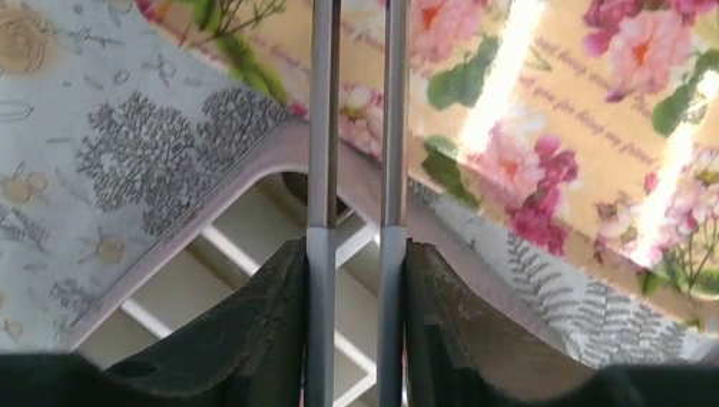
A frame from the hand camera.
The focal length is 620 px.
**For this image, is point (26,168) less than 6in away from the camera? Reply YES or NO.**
NO

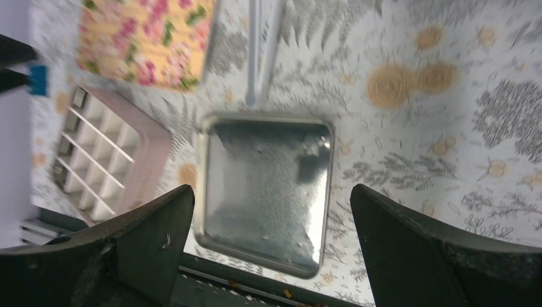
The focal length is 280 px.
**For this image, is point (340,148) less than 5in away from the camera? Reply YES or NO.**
NO

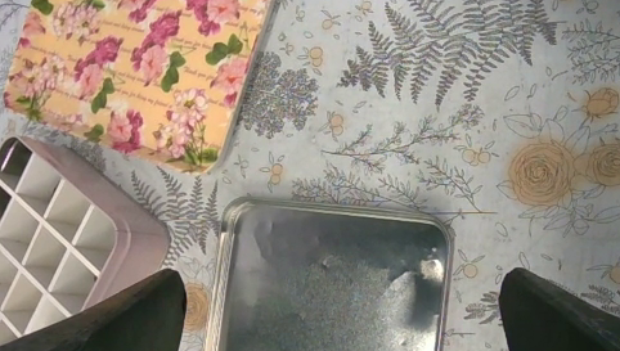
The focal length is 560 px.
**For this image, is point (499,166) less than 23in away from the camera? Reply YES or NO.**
YES

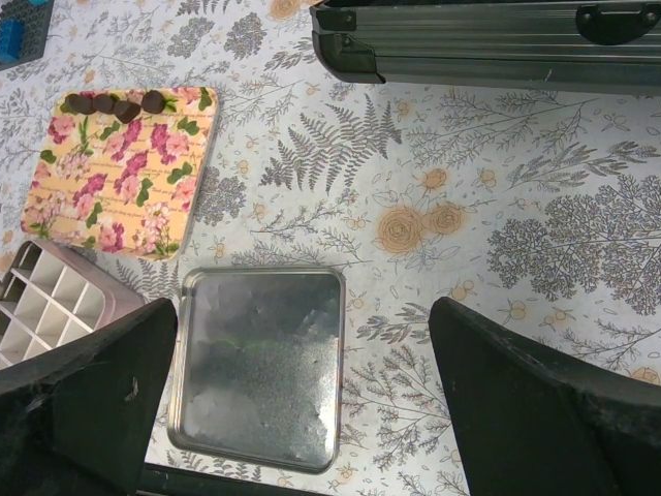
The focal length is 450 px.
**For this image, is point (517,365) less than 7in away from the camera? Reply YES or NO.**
YES

